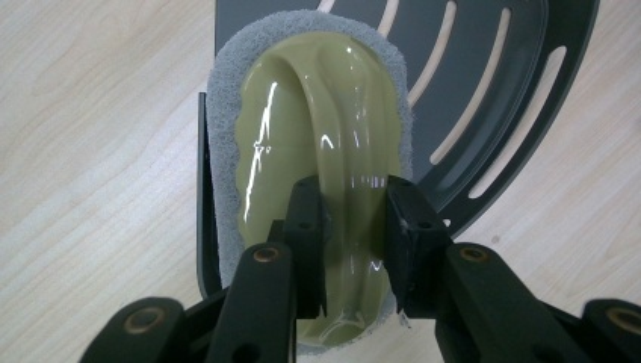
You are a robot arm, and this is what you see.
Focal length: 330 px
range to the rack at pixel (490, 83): 22.8 centimeters
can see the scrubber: yes
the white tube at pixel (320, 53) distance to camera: not in this picture
